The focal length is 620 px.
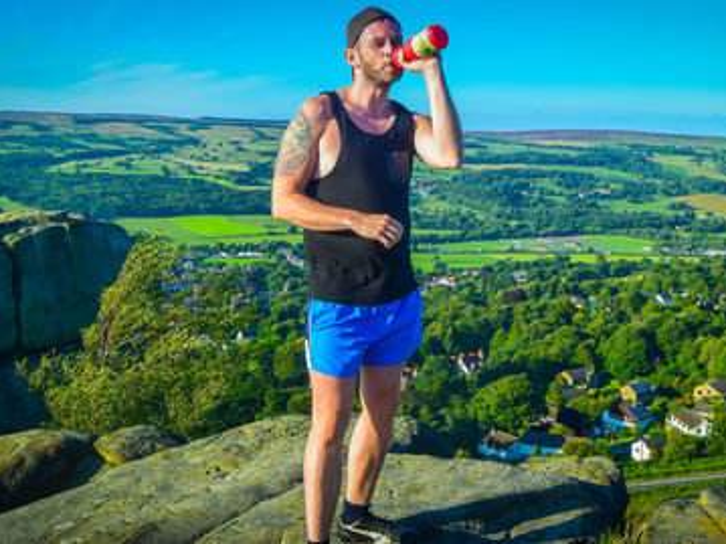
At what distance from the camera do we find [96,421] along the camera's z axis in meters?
12.7

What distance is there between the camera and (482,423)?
1695 inches

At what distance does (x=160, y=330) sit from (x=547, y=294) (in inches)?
2683

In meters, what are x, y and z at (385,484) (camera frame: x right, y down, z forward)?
(0.21, 1.89, 5.52)

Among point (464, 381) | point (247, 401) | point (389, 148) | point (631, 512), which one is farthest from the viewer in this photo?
point (464, 381)

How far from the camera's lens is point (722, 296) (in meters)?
75.1

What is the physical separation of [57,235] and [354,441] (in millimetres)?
14116

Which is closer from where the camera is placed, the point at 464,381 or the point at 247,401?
the point at 247,401

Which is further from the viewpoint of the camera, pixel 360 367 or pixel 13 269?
pixel 13 269

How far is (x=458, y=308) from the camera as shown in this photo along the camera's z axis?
220 feet

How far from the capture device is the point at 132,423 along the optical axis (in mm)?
13415

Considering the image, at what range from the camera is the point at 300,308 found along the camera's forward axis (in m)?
60.3

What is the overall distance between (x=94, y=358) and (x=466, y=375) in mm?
42935

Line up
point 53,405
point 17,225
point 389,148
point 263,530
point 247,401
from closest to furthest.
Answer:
1. point 389,148
2. point 263,530
3. point 53,405
4. point 17,225
5. point 247,401

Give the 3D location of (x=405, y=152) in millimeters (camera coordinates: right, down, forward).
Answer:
(248, -680, 3519)

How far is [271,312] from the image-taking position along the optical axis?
5756 cm

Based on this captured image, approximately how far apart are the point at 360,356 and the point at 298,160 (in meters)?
1.15

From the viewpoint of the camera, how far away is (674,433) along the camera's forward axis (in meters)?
33.5

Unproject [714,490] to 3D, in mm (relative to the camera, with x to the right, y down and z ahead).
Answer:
(3335, 2068, 5637)

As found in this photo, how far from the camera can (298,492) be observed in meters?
5.21

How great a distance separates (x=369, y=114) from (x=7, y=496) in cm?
592

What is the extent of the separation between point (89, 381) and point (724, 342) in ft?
172

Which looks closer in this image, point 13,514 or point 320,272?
point 320,272
